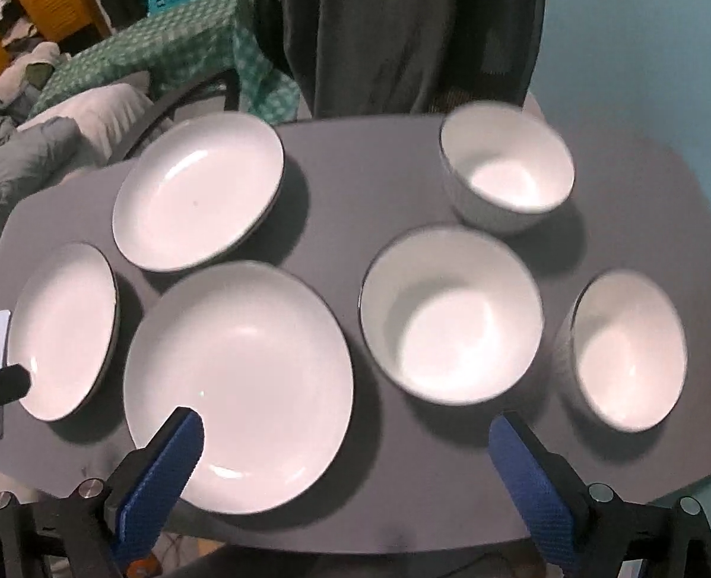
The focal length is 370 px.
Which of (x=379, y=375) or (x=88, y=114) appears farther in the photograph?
(x=88, y=114)

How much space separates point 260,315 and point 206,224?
9.8 centimetres

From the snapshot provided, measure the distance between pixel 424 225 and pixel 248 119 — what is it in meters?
0.173

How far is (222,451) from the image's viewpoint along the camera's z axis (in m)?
0.225

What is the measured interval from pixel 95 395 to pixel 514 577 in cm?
102.4

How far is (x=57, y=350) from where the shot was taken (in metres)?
0.264

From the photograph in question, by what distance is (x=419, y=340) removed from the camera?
0.240 metres

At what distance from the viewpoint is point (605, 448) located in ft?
0.681

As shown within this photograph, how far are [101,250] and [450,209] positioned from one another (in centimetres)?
33.2

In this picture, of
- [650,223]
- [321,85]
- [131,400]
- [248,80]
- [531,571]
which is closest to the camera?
[131,400]

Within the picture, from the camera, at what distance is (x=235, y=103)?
1.891 ft

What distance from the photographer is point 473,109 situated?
24.7 cm

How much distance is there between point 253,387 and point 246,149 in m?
0.196

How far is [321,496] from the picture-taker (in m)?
0.213

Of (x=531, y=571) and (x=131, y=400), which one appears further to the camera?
(x=531, y=571)

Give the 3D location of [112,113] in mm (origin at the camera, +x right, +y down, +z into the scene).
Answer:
(-731, -553, 839)

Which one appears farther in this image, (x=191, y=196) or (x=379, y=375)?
(x=191, y=196)

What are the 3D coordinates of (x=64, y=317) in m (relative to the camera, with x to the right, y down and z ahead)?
(-0.284, 0.022, 0.273)

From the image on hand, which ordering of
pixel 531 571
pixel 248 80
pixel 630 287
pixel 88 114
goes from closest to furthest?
pixel 630 287 → pixel 531 571 → pixel 88 114 → pixel 248 80

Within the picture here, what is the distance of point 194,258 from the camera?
0.887ft

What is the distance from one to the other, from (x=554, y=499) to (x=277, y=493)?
192 mm

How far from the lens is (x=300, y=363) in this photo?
0.242 m

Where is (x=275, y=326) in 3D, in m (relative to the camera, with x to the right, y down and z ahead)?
(-0.055, 0.026, 0.247)
